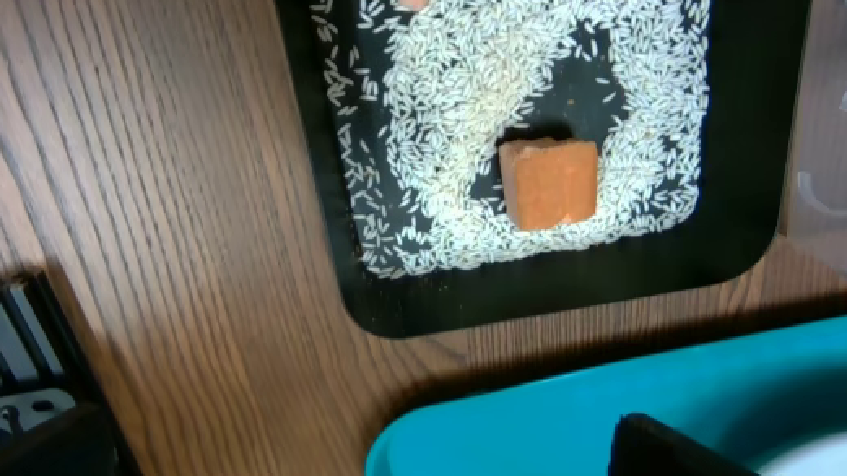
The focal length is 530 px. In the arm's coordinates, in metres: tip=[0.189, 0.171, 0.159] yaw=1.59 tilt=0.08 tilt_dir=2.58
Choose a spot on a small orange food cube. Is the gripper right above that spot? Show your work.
Small orange food cube: pixel (550, 169)
Going straight down, the gripper lands at: (347, 185)
Offset right in the image ~ 0.085 m
Offset up in the image ~ 0.013 m
Image right, in the arm's axes = (cos(yaw), sin(yaw)) = (cos(1.59), sin(1.59)) = (-0.019, 1.000)
Image up, in the arm's axes = (-sin(yaw), cos(yaw)) = (-1.000, -0.019)
Move = offset right * image right + offset up * image up = 0.085 * (-0.019, 1.000) + 0.013 * (-1.000, -0.019) = (-0.015, 0.085) m
Goal = tip + move = (0.189, 0.171) + (-0.015, 0.085) = (0.174, 0.256) m
Distance to move = sqrt((-0.015)**2 + 0.085**2) = 0.086 m
Lined up (within 0.02 m)? 0.086 >= 0.02, so no
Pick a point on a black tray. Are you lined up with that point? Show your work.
Black tray: pixel (691, 255)
Going straight down, the gripper lands at: (347, 185)
Offset right in the image ~ 0.172 m
Offset up in the image ~ -0.034 m
Image right, in the arm's axes = (cos(yaw), sin(yaw)) = (cos(1.59), sin(1.59)) = (-0.019, 1.000)
Image up, in the arm's axes = (-sin(yaw), cos(yaw)) = (-1.000, -0.019)
Move = offset right * image right + offset up * image up = 0.172 * (-0.019, 1.000) + (-0.034) * (-1.000, -0.019) = (0.031, 0.173) m
Goal = tip + move = (0.189, 0.171) + (0.031, 0.173) = (0.220, 0.344) m
Distance to move = sqrt(0.031**2 + 0.173**2) = 0.176 m
Lined up (within 0.02 m)? 0.176 >= 0.02, so no
